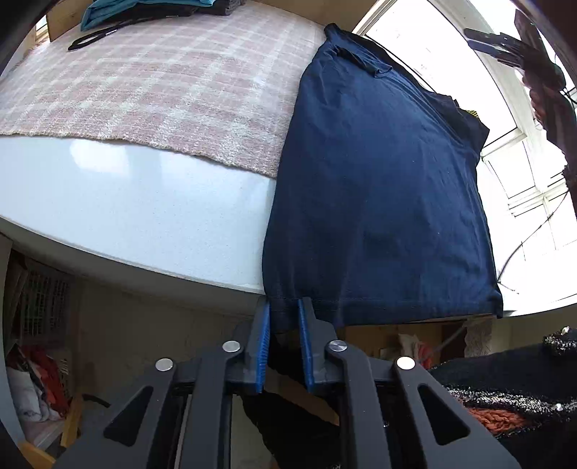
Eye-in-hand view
How far is the navy T-shirt near 375,188 from where the picture was taken, in cm?
19.9
How far is pixel 336,229 from where the picture was taken, in cm?
16.5
How far is pixel 188,271 from where the picture was taken, in cm?
15.2
